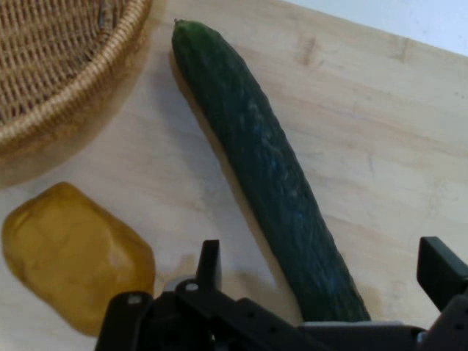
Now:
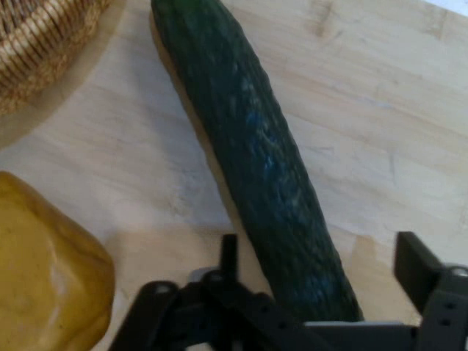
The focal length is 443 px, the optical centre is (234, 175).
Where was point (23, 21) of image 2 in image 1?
[86, 66]
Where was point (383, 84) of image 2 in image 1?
[360, 101]
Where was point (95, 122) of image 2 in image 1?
[130, 142]
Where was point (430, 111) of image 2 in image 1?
[399, 120]
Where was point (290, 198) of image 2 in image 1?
[291, 191]
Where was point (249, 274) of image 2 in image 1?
[261, 257]
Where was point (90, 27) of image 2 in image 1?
[126, 68]
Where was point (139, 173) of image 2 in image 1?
[168, 181]
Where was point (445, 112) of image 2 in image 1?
[411, 120]
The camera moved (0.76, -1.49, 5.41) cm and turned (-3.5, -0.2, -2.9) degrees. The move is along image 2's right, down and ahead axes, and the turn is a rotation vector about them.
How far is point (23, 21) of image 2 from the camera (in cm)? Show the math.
Match in image 1: (86, 66)
Lens distortion: small
Without the rotation = (86, 66) rotated by (3.5, 0.2, 2.9) degrees = (92, 29)
Parallax in x = 92 - 23 = 69 px
Pixels from centre = 92 - 234 = -142 px
Depth = (focal length · move right - pixels from centre · move ahead) / parallax = (443 · 0.76 - (-142) · 5.41) / 69 = (336.68 - (-768.22)) / 69 = 1104.9 / 69 = 16.0 cm
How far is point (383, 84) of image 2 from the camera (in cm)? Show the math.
Match in image 1: (360, 101)
Lens distortion: small
Without the rotation = (360, 101) rotated by (3.5, 0.2, 2.9) degrees = (367, 79)
Parallax in x = 367 - 383 = -16 px
Pixels from centre = 367 - 234 = 133 px
Depth = (focal length · move right - pixels from centre · move ahead) / parallax = (443 · 0.76 - 133 · 5.41) / (-16) = (336.68 - 719.53) / (-16) = -382.85 / (-16) = 23.9 cm
